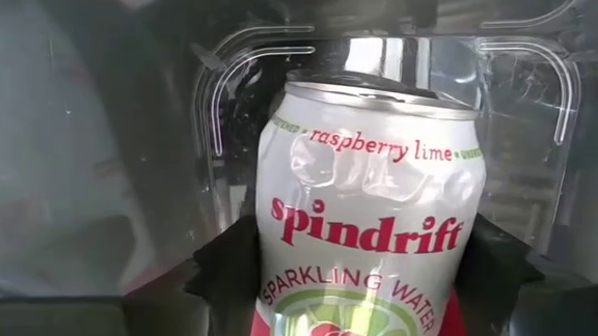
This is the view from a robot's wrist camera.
> Which is the more distant of the pink-and-white soda can at (370, 243) and the point at (105, 187)? Answer in a sentence.
My answer is the point at (105, 187).
> Estimate depth: the point at (515, 24). In centimeters, please. Answer in a sentence.
Its depth is about 10.1 centimeters.
> Quick check: how far is the pink-and-white soda can at (370, 243) from the point at (46, 26), in centimeters? Answer in a sentence.
They're about 11.1 centimeters apart.
> Would the point at (538, 227) be farther from the viewpoint than the point at (46, 26)? Answer yes or no.
yes
> Report the depth value at the point at (272, 288). In centimeters, please. Tell me briefly.
Depth: 8.7 centimeters.
> Tell me how far into the scene the point at (137, 82) sits, measured from the camera. In centimeters, please. Tell me briefly.
Around 10.6 centimeters.
> How far is the point at (535, 130) from me, looking through this camera, in centimeters? Tell me briefly.
Close to 11.2 centimeters.
> Tell me the distance between the point at (538, 227) and the point at (515, 24). In centimeters, please. Tell me briefly.
About 7.4 centimeters.
